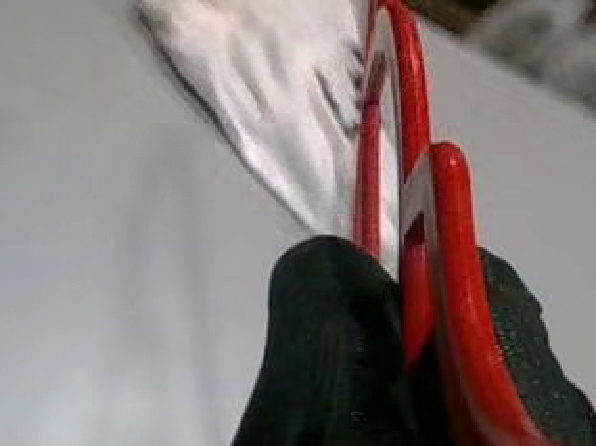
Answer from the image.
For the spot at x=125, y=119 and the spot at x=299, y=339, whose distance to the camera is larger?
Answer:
spot at x=125, y=119
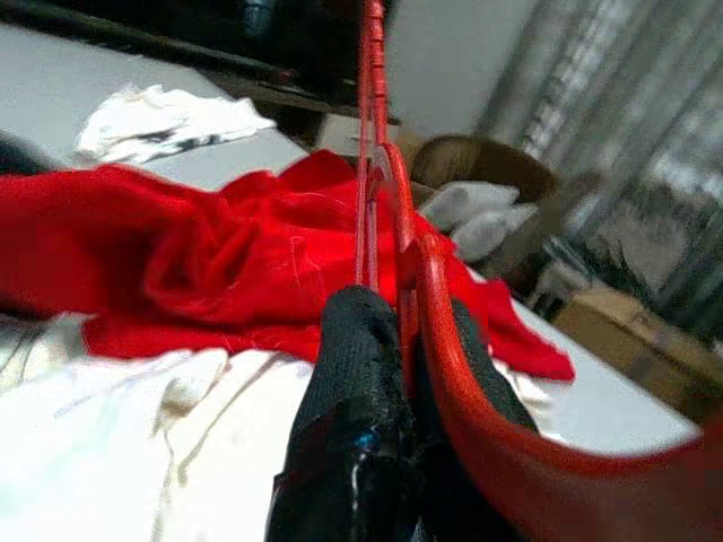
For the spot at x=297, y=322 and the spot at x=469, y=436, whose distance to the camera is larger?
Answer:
spot at x=297, y=322
